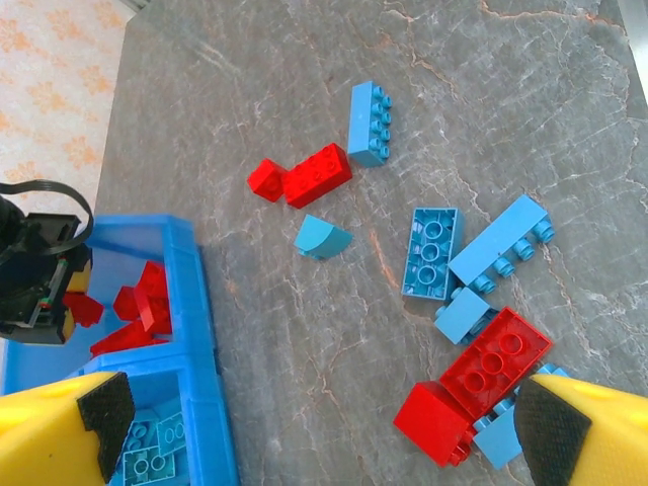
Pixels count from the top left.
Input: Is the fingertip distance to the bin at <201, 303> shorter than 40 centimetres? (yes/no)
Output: yes
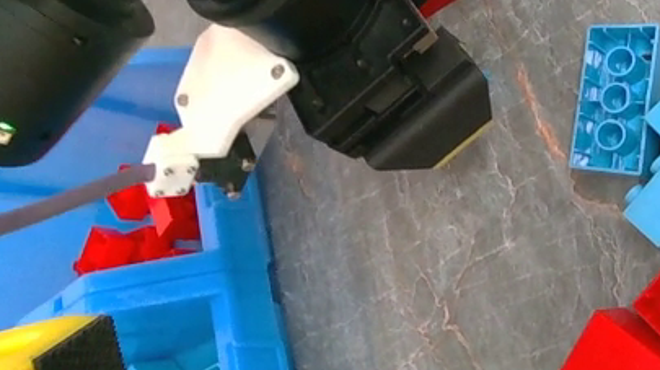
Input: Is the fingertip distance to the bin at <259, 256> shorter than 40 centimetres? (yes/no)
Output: yes
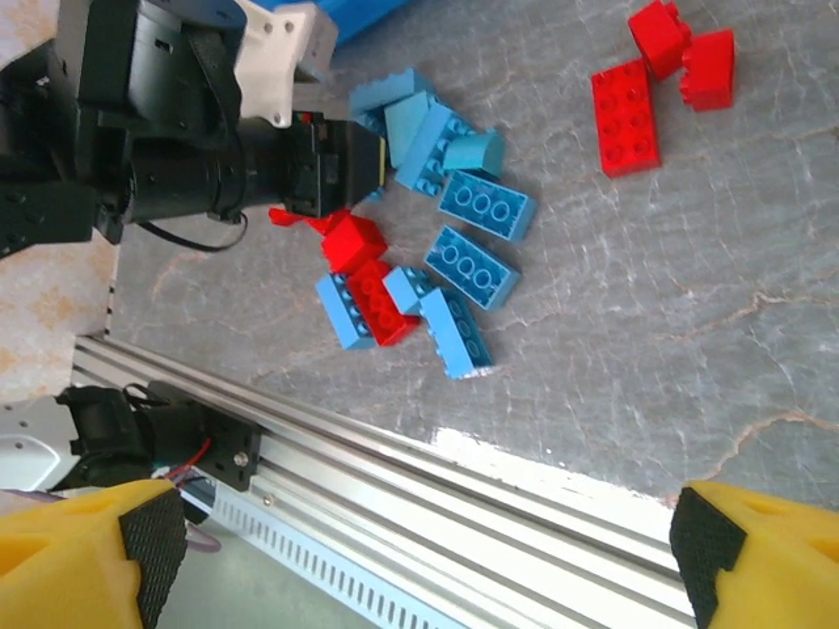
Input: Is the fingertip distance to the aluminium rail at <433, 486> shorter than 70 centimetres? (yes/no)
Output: yes
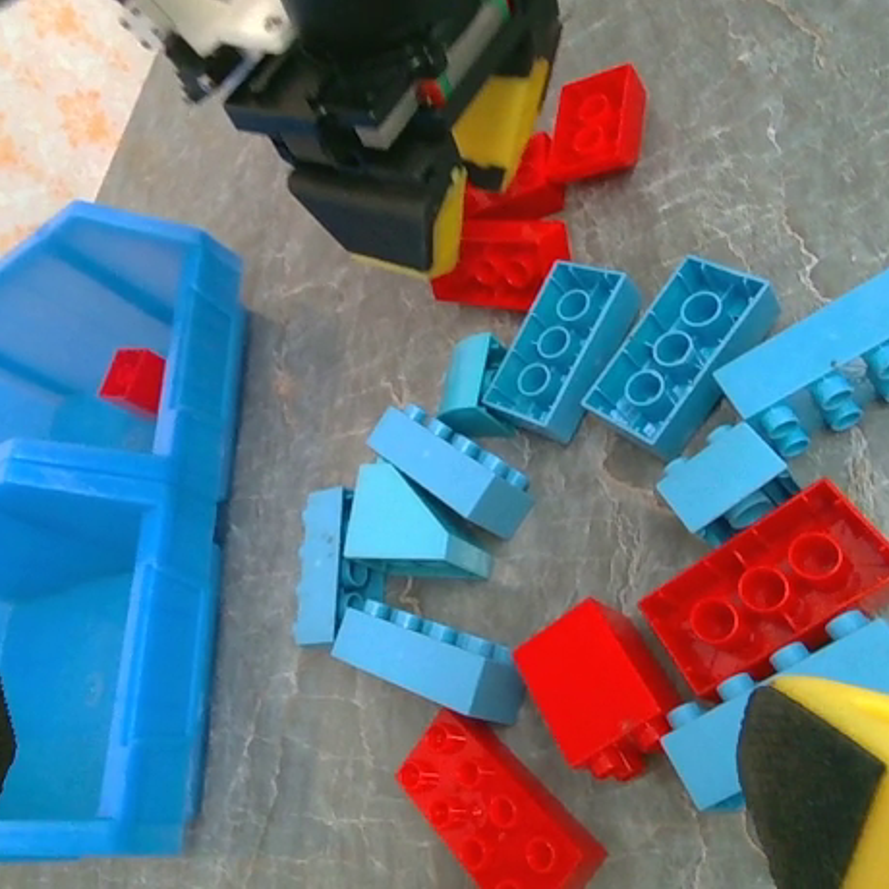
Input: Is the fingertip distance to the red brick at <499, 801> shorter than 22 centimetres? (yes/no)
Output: yes
